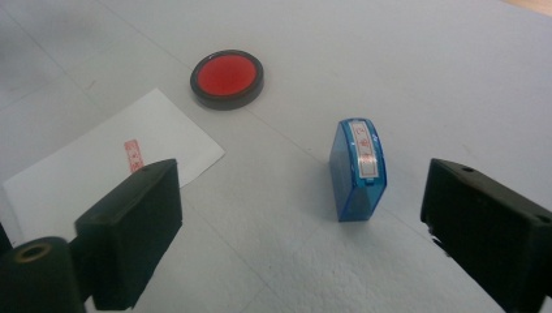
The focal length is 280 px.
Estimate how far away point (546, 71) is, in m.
0.258
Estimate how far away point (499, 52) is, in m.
0.274
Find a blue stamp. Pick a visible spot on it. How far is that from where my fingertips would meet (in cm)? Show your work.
Where the fingertips would meet: pixel (297, 172), depth ~ 11.2 cm
Blue stamp: pixel (357, 171), depth ~ 15.4 cm
Forward = object depth - fingertip depth = 15.4 - 11.2 = 4.2 cm
Right of the fingertips ~ 3.6 cm
Down from the fingertips ~ 0.2 cm
Total distance = sqrt(forward**2 + right**2 + down**2) = sqrt(4.2**2 + 3.6**2 + 0.2**2) = 5.5 cm
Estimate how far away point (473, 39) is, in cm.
28.8
